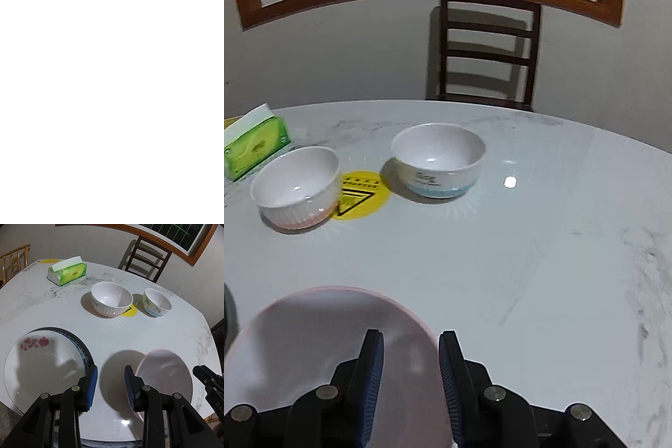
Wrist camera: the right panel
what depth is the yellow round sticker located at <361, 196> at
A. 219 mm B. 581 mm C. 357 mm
C

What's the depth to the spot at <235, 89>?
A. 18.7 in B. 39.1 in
B

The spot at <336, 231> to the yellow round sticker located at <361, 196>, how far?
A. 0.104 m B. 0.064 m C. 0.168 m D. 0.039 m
B

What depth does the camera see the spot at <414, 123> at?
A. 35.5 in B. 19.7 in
B

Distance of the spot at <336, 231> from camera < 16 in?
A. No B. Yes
B

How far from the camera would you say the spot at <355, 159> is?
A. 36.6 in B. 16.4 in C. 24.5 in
B

